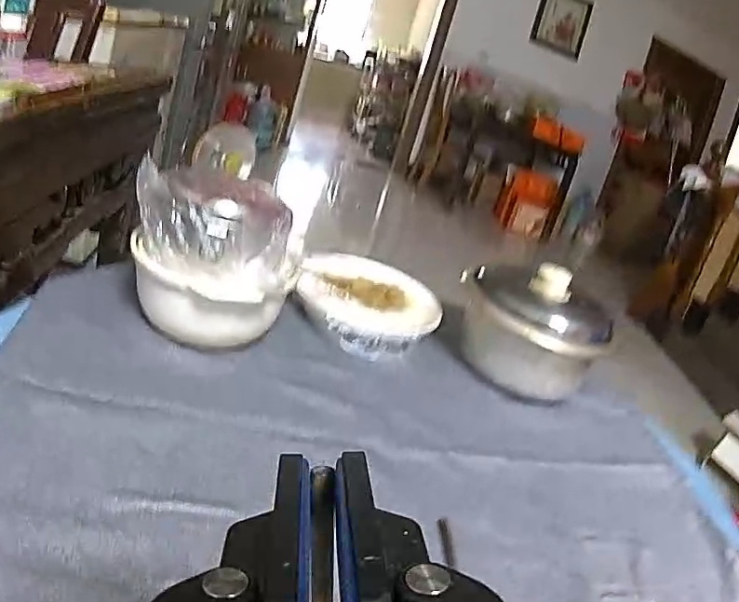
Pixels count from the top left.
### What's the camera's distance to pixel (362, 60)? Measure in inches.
About 191.0 inches from the camera.

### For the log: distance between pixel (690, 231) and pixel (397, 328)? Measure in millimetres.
Approximately 3057 millimetres.

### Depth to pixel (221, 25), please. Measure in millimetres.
3060 millimetres or so.

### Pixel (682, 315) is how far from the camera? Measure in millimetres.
The camera is 3079 millimetres from pixel (682, 315).

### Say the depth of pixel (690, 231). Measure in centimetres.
It's roughly 303.4 centimetres from the lens.

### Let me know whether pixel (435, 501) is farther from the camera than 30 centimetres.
Yes

